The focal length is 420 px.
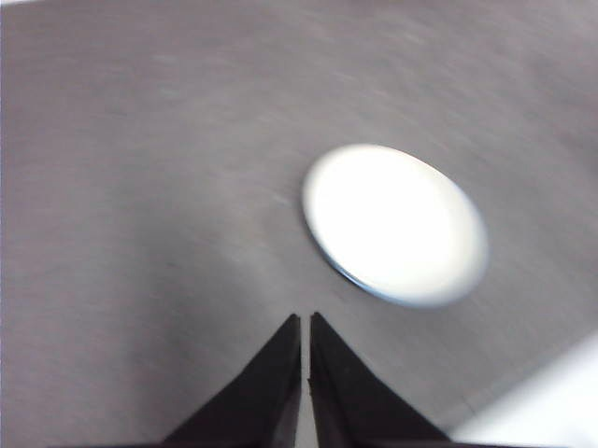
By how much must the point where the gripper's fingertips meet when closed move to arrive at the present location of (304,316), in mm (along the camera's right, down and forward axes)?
(-3, 69, 329)

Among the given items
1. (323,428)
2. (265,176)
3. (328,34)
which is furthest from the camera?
(328,34)

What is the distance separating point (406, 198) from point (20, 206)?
459 millimetres

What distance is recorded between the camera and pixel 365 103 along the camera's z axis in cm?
63.7

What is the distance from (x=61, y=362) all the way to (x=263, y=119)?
1.253 ft

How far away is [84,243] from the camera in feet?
1.546

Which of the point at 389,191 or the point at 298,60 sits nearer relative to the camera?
the point at 389,191

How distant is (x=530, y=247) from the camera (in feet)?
1.733

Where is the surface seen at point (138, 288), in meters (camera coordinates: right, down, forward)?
(-0.177, 0.068, 0.450)

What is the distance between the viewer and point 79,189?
508mm

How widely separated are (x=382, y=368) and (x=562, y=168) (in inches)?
15.95

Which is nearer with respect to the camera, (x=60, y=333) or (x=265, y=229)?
(x=60, y=333)

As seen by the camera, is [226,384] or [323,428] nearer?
[323,428]

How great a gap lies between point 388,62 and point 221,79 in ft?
0.890

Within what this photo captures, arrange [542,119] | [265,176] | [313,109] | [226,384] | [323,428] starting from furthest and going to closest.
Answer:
[542,119]
[313,109]
[265,176]
[226,384]
[323,428]

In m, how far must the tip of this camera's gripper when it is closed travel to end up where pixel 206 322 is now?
0.339

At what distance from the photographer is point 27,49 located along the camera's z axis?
622mm

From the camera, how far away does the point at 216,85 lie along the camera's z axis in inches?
24.54

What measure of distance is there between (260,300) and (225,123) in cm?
26.3

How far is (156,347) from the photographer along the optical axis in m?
0.421

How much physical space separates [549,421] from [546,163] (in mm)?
352

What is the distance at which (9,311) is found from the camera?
0.425 m

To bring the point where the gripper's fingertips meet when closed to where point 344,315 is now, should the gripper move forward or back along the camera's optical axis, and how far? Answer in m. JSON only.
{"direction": "forward", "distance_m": 0.334}

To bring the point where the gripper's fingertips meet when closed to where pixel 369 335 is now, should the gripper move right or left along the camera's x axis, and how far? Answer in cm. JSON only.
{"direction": "right", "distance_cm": 6.6}

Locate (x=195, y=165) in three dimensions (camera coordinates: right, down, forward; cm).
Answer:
(-14.1, -7.5, 54.3)

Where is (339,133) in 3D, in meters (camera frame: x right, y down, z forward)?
(0.048, -0.130, 0.600)

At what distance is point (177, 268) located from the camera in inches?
18.36
